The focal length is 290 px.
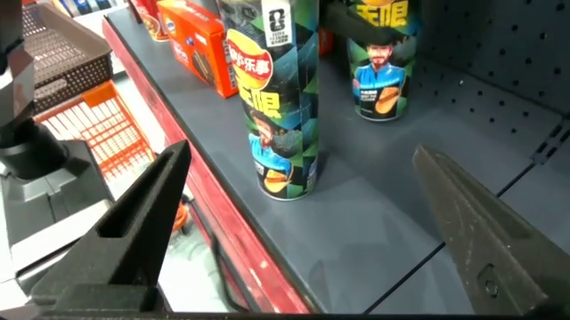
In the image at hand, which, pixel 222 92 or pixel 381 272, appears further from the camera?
pixel 222 92

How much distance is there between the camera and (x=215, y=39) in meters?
0.379

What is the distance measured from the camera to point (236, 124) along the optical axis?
15.88 inches

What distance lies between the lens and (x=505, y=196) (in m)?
0.307

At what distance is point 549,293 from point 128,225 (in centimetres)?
10.4

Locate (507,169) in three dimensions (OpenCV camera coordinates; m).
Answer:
(0.258, 0.011, 0.331)

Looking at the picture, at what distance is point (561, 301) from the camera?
0.061 m

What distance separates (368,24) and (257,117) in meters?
0.155

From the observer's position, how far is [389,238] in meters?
0.284

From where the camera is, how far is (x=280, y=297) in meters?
0.278

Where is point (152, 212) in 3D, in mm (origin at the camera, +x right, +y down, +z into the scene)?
(-38, 16, 87)

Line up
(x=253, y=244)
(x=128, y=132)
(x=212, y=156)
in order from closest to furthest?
(x=253, y=244) < (x=212, y=156) < (x=128, y=132)

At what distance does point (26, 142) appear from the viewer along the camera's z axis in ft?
1.535

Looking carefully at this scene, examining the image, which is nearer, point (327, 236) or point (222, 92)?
point (327, 236)

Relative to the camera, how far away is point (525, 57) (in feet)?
0.974

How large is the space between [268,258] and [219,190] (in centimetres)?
10.2

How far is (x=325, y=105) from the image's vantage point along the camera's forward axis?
41.6 cm

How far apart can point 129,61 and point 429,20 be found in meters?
0.550

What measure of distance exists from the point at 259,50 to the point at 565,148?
1.130ft

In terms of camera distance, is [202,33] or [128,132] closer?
[202,33]

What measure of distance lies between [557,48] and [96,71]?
0.910 metres

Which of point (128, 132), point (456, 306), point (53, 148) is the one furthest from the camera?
point (128, 132)

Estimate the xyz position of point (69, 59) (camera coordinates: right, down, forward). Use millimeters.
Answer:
(-579, -275, 790)
